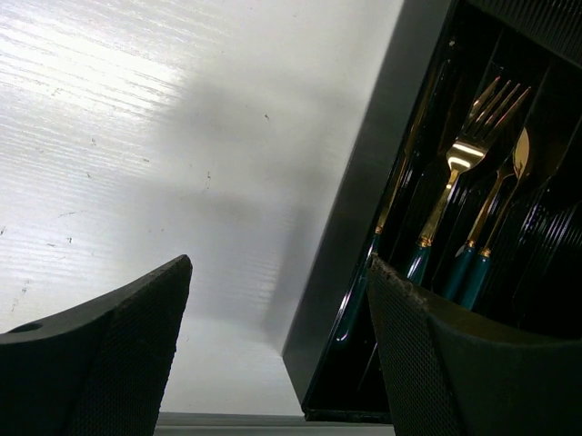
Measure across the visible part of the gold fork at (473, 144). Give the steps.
Real size ≈ 11.6 cm
Endpoints: (412, 254), (510, 81)
Apparent size = sqrt((510 - 412)^2 + (254 - 81)^2) = 199 px
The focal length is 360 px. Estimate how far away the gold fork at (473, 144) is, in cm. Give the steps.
Depth = focal length * real size / apparent size = 360 * 11.6 / 199 = 21.0 cm
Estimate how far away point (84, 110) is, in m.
0.183
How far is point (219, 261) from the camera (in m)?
0.226
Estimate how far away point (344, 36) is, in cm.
20.9
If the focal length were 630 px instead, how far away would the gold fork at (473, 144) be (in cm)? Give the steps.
Depth = focal length * real size / apparent size = 630 * 11.6 / 199 = 36.7 cm
